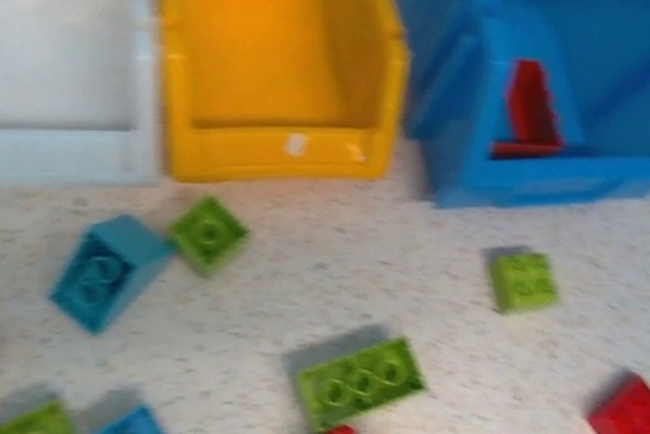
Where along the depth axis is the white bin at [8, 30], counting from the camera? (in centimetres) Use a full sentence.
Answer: The camera sees the white bin at [8, 30] at a depth of 34.6 centimetres.
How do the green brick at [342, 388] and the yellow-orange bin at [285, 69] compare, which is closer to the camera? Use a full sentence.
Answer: In the depth comparison of the green brick at [342, 388] and the yellow-orange bin at [285, 69], the closer one is the green brick.
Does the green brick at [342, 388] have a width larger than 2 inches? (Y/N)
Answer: N
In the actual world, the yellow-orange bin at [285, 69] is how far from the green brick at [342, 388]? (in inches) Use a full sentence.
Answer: Taking depth into account, the yellow-orange bin at [285, 69] and the green brick at [342, 388] are 8.1 inches apart.
